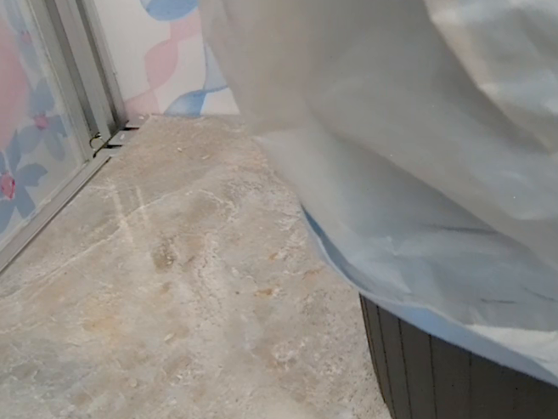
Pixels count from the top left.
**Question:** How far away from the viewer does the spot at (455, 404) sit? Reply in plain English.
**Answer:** From where the picture was taken, the spot at (455, 404) is about 18.1 centimetres away.

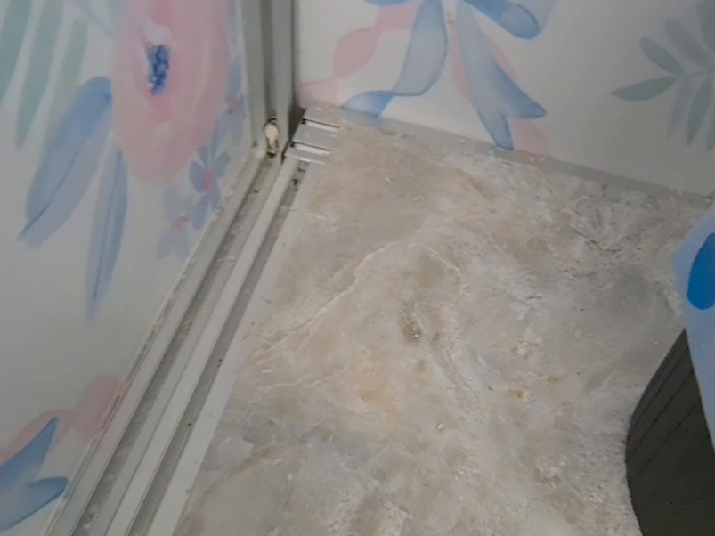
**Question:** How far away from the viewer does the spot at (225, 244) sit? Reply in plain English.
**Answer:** From where the picture was taken, the spot at (225, 244) is about 42.2 centimetres away.

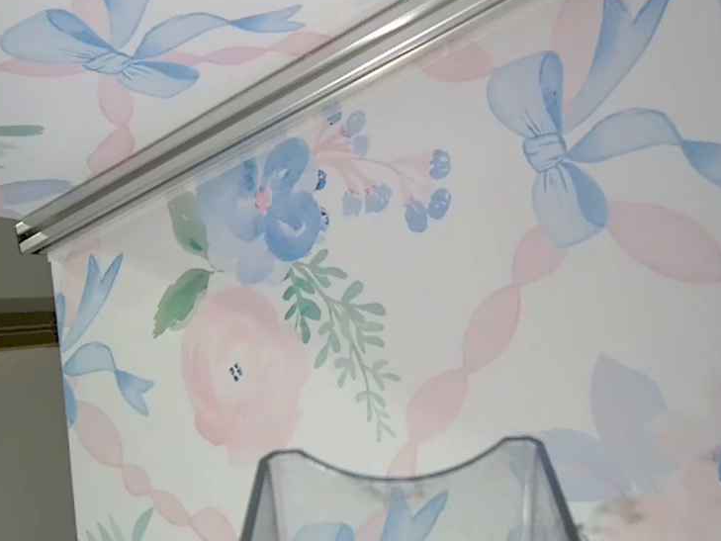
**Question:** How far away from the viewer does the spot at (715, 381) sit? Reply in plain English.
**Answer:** From where the picture was taken, the spot at (715, 381) is about 42.2 centimetres away.

